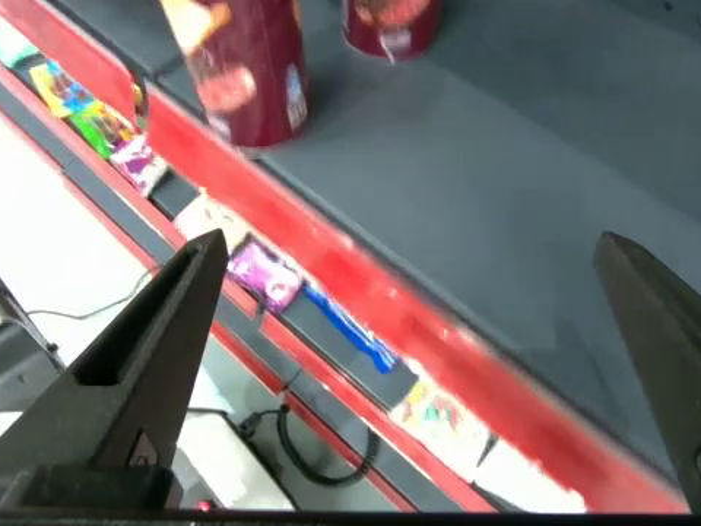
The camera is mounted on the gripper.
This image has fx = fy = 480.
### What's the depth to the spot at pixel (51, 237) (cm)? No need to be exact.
134 cm

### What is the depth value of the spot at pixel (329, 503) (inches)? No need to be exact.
39 in

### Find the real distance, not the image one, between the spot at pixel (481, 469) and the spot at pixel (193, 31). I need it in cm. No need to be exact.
56 cm

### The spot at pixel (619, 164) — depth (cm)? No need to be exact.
28 cm

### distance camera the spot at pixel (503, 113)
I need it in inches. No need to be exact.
12 in

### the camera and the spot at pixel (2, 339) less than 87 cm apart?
yes

